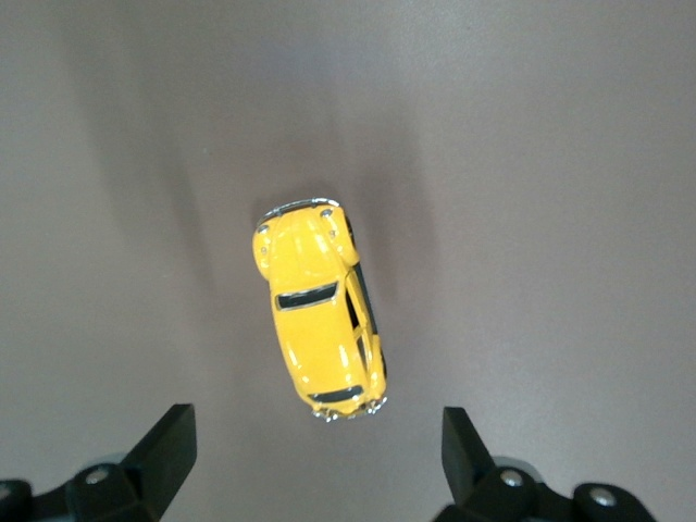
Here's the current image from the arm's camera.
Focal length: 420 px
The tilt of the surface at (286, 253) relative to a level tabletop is 14°.
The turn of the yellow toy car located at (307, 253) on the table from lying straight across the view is 76°.
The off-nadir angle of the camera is 13°.
